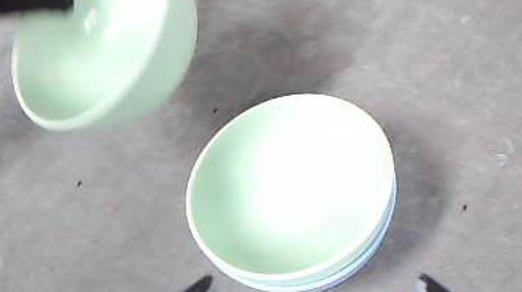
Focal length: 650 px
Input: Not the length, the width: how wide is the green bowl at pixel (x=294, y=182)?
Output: approximately 136 mm
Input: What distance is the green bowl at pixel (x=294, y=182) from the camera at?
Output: approximately 473 mm
